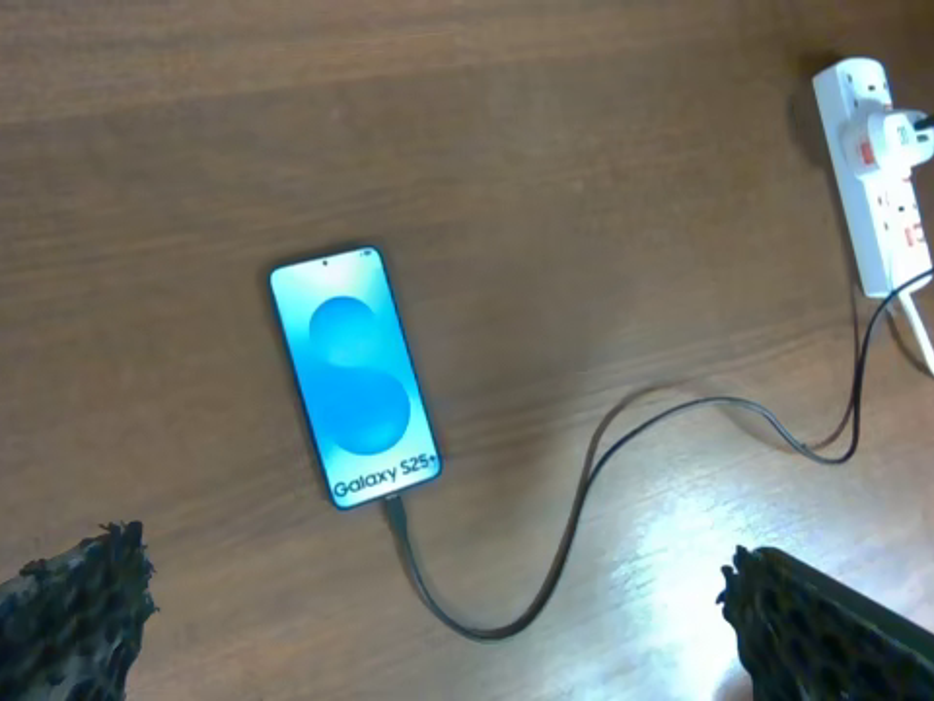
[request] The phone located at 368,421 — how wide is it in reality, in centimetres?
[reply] 7.3 cm.
